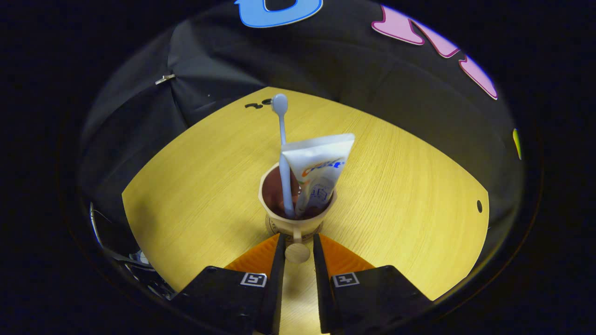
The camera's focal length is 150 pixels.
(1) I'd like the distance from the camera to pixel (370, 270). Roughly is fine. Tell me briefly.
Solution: About 6 cm.
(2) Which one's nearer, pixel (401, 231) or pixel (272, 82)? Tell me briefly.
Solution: Pixel (401, 231).
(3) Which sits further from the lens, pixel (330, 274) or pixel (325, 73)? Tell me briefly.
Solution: Pixel (325, 73) is deeper.
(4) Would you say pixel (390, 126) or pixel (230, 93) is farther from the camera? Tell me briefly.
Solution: pixel (230, 93)
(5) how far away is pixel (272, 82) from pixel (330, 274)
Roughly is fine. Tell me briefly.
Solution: I'd say 68 cm.
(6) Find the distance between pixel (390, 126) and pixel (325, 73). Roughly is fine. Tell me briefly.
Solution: Best guess: 27 cm.
